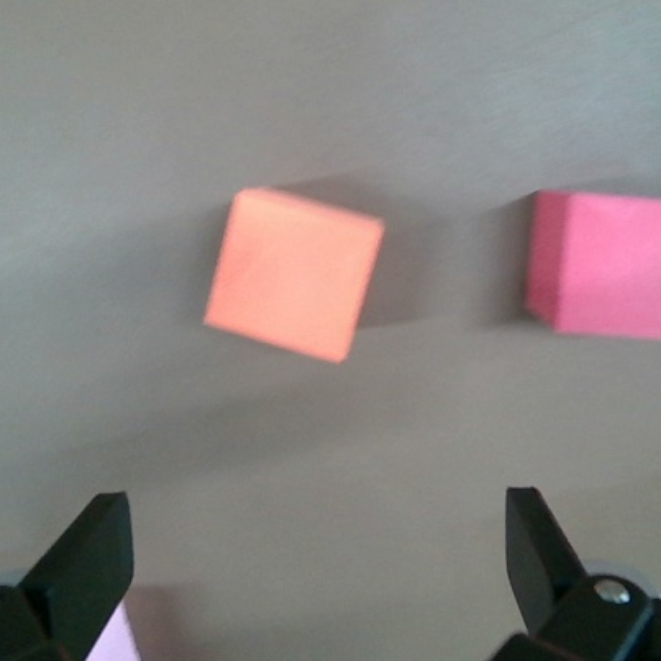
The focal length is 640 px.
(1) If this photo were printed and then turned round through a half circle, which side would the pink block at pixel (617, 263) be on, left or right?
Solution: left
(2) If a person has spotted the orange cube at pixel (297, 258), is looking leftward in the picture the right advice for finding the pink block at pixel (617, 263)?
Solution: no
